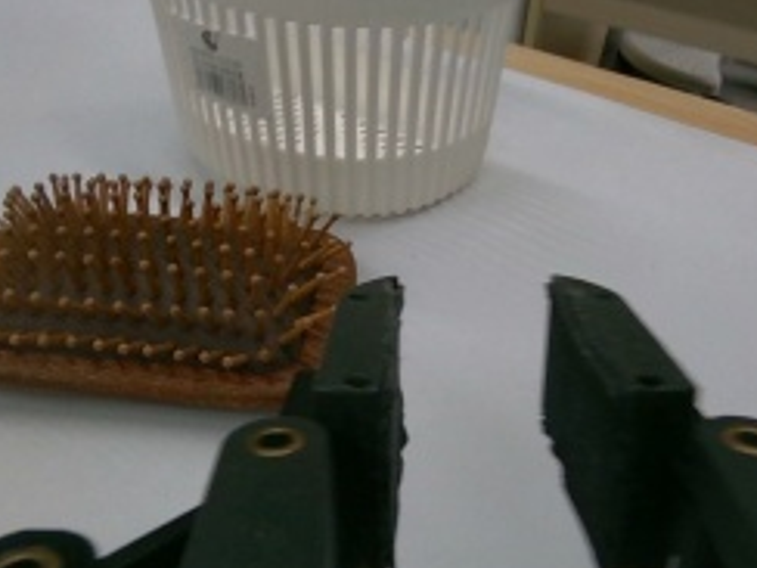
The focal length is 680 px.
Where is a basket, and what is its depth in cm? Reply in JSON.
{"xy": [333, 20], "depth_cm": 22.1}
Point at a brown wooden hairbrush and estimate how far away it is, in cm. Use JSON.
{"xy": [131, 287], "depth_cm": 20.7}
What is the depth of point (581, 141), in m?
0.348
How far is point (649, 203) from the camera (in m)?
0.306
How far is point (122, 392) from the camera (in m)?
0.192
